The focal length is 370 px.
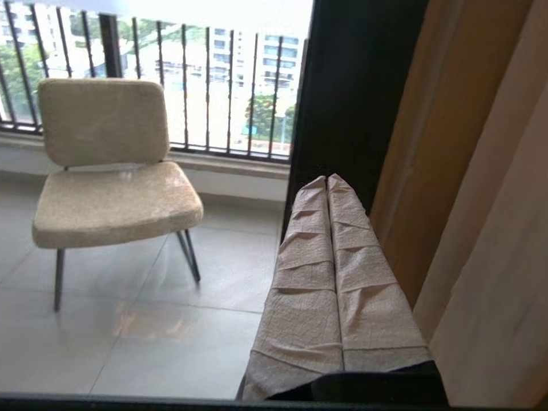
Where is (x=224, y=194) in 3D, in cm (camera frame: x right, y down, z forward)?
(-26.7, -5.3, 207.8)

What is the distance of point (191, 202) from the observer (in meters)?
1.465

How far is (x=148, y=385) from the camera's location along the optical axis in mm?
1229

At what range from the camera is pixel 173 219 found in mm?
1398

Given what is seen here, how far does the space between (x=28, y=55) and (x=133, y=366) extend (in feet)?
5.385

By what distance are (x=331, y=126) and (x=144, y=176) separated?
1351mm

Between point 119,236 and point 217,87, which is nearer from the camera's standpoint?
point 119,236

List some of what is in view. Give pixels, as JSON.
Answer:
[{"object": "folds", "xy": [527, 189]}]

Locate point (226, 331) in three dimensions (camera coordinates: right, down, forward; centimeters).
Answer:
(-17.5, 48.6, 143.1)

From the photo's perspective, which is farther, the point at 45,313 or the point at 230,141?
the point at 230,141

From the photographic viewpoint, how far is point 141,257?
1.717 metres

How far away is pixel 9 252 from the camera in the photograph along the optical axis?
168.7cm

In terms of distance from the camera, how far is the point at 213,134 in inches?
80.43

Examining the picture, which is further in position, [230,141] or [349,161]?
[230,141]

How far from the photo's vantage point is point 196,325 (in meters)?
1.442

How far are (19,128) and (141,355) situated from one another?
4.916ft

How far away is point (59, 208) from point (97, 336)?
0.479 metres

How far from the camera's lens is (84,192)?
4.881ft
